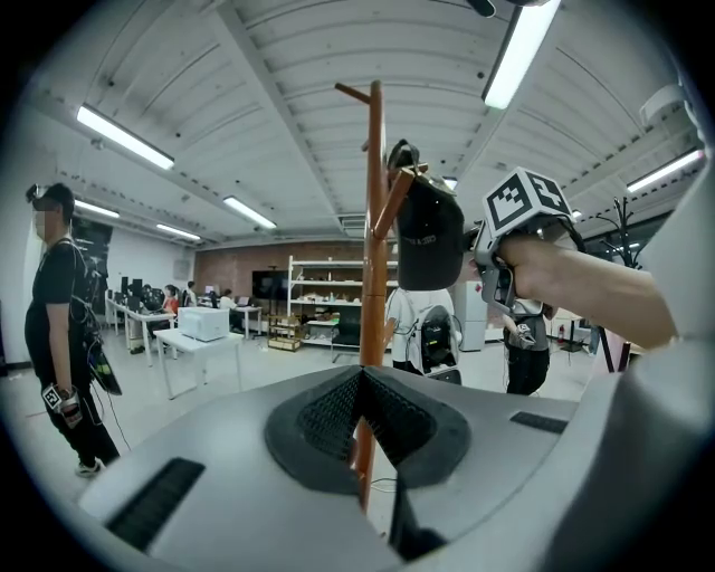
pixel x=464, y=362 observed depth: 8.5 feet
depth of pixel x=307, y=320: 12.1 feet
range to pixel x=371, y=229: 0.7 feet
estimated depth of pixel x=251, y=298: 13.2 feet
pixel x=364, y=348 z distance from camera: 0.7 feet
